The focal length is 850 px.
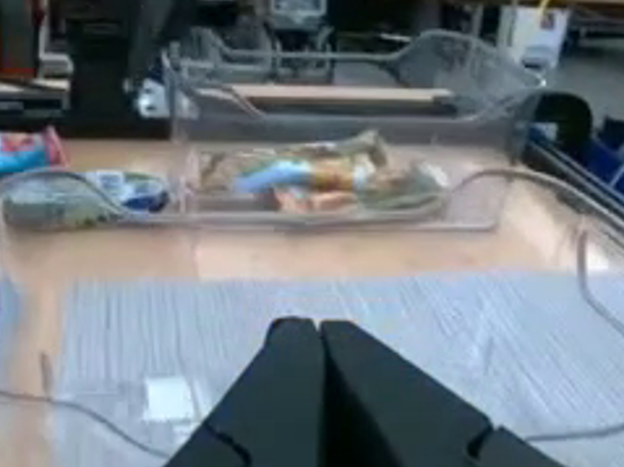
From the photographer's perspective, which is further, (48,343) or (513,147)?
(513,147)

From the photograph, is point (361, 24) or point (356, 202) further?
point (361, 24)

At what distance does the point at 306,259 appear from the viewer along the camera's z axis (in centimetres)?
52.7

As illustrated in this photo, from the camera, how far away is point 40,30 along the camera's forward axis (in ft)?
1.347

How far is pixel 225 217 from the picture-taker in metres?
0.565

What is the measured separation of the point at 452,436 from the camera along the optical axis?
0.241 feet

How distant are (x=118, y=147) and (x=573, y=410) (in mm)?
410

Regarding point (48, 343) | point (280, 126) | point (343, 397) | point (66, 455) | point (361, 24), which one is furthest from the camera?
point (361, 24)

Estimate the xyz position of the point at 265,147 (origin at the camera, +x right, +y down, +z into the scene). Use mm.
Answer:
(-34, -59, 577)

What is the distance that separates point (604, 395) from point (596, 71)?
149.51 inches

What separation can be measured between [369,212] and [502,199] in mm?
100

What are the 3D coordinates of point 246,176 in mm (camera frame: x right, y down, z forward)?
(-46, -40, 577)

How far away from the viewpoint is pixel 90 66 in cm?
66.9

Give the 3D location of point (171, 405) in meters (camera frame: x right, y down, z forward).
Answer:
(-0.065, 0.078, 0.384)

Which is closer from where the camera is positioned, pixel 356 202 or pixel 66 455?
pixel 66 455

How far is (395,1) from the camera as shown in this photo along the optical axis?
2385 millimetres

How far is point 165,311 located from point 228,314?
34 millimetres

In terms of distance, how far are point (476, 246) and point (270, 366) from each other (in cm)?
48.9

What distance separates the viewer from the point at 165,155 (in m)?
0.670

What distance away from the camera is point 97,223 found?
54.1cm

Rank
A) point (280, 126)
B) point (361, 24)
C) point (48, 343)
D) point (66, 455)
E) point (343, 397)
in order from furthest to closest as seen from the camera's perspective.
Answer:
point (361, 24), point (280, 126), point (48, 343), point (66, 455), point (343, 397)

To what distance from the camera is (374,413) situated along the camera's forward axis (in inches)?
3.11
